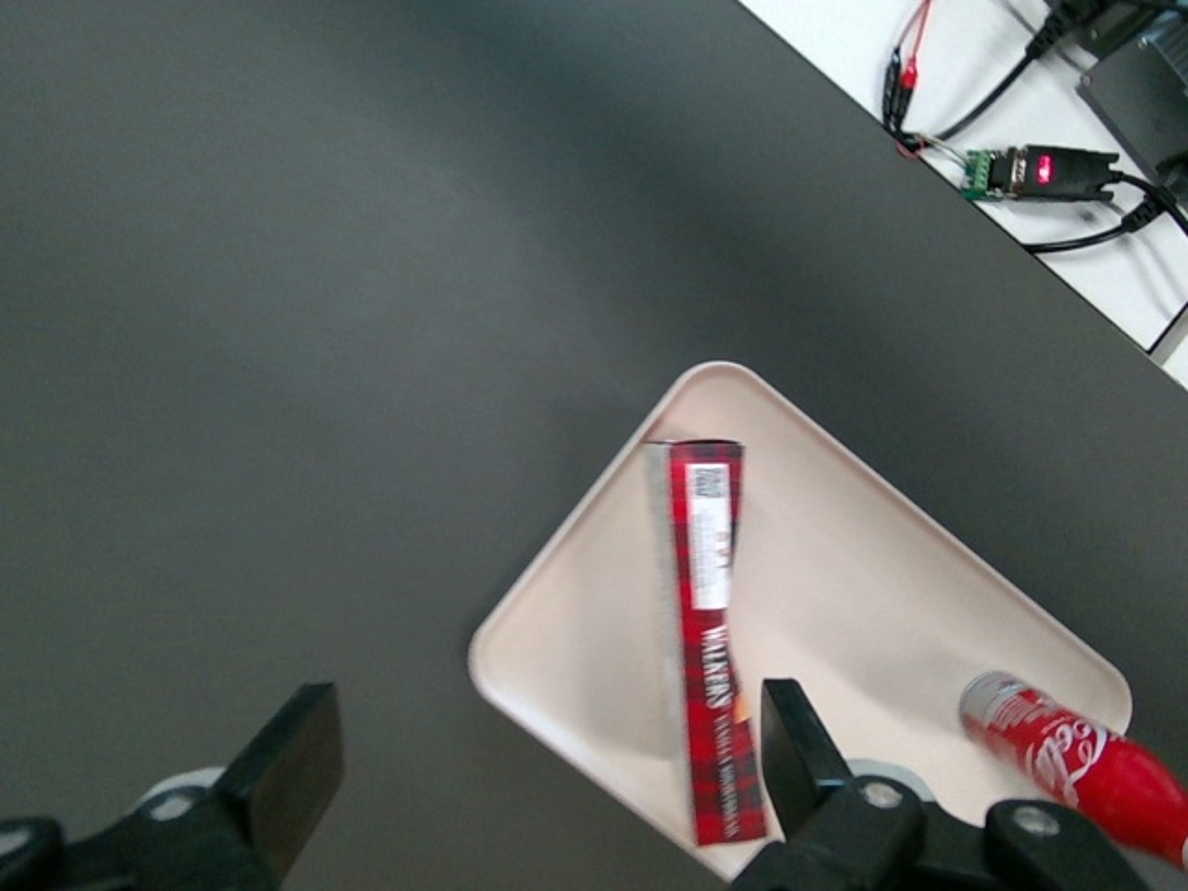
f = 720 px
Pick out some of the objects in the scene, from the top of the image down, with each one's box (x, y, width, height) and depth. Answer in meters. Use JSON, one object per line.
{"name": "beige plastic tray", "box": [470, 362, 660, 516], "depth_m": 0.471}
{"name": "red Coca-Cola bottle", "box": [960, 672, 228, 197], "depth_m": 0.350}

